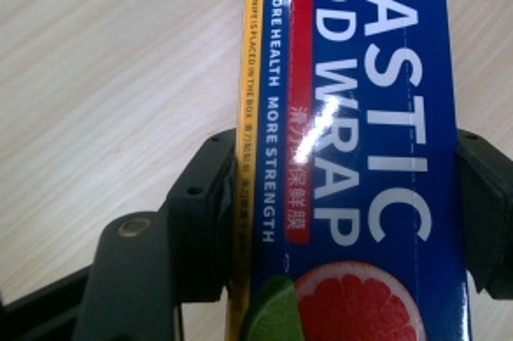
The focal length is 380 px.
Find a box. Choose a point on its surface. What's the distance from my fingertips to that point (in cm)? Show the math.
Where the fingertips would meet: at (337, 156), depth ~ 11.4 cm
Box: at (349, 273), depth ~ 8.1 cm
Ahead = object depth - fingertip depth = 8.1 - 11.4 = -3.3 cm
Right of the fingertips ~ 0.0 cm
Down from the fingertips ~ 2.3 cm
Straight-line distance = sqrt(ahead**2 + right**2 + down**2) = sqrt((-3.3)**2 + 0.0**2 + 2.3**2) = 4.0 cm
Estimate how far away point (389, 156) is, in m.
0.090
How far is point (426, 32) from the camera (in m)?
0.105
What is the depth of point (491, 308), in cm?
21.2
